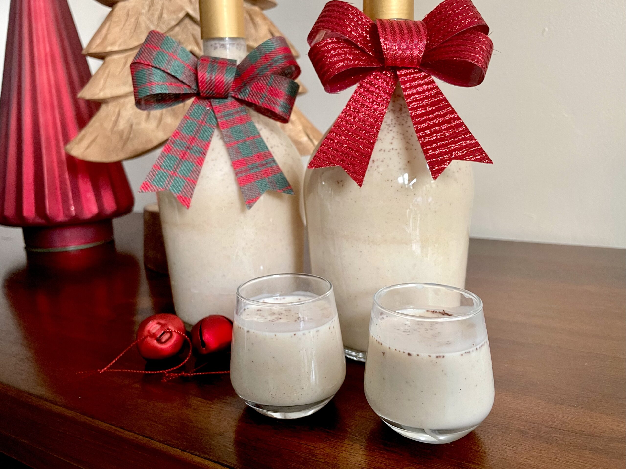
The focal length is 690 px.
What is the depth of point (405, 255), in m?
0.363
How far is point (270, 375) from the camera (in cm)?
32.5
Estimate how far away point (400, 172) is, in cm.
35.2
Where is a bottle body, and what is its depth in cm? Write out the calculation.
Position in the image: (228, 226)
Edge pixels: (193, 323), (243, 43)
Apparent size = √((243 − 193)² + (323 − 43)²) = 284 px
True size ≈ 16.7 cm
Depth = focal length × true size / apparent size = 690 × 16.7 / 284 = 40.6 cm
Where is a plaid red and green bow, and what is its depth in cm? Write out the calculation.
Position in the image: (214, 111)
Edge pixels: (141, 47), (293, 189)
Apparent size = √((293 − 141)² + (189 − 47)²) = 208 px
True size ≈ 11.7 cm
Depth = focal length × true size / apparent size = 690 × 11.7 / 208 = 38.8 cm
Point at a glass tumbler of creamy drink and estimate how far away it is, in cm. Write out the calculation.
Position in the image: (428, 362)
Edge pixels: (417, 283), (441, 442)
Apparent size = √((441 − 417)² + (442 − 283)²) = 161 px
True size ≈ 7.1 cm
Depth = focal length × true size / apparent size = 690 × 7.1 / 161 = 30.4 cm
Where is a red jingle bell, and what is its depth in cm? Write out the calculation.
Position in the image: (160, 336)
Edge pixels: (139, 353), (181, 319)
Apparent size = √((181 − 139)² + (353 − 319)²) = 54 px
True size ≈ 3.0 cm
Depth = focal length × true size / apparent size = 690 × 3.0 / 54 = 38.3 cm
